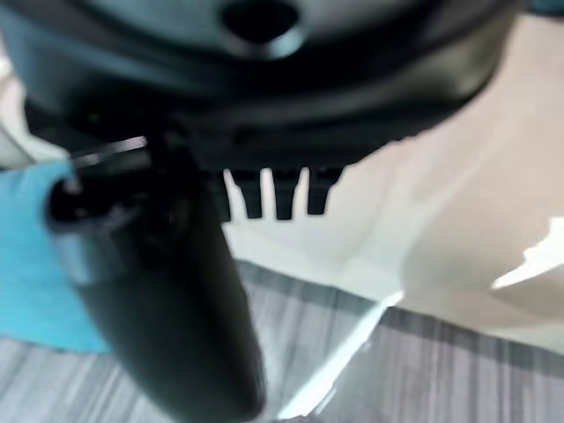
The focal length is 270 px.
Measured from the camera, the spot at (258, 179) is 11.1 cm away.
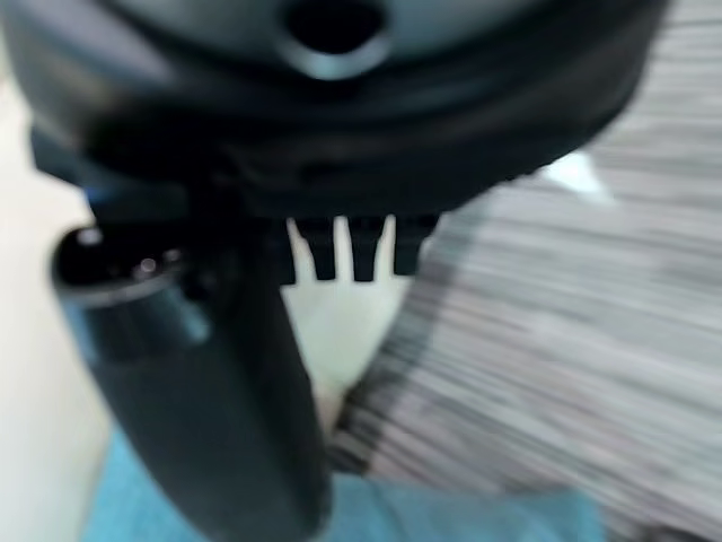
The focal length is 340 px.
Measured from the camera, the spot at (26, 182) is 18.7 cm away.
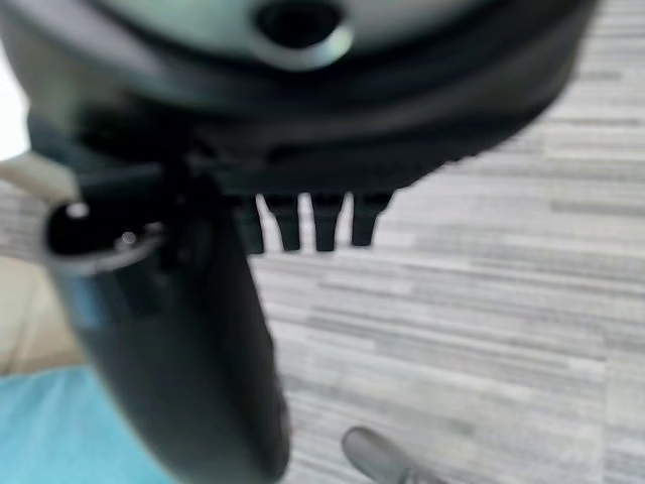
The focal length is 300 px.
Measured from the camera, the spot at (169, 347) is 6.5 cm away.
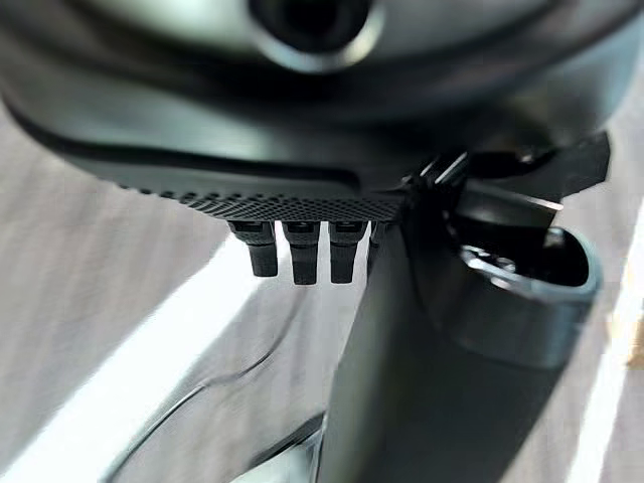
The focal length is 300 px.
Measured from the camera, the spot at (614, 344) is 65.8 cm away.
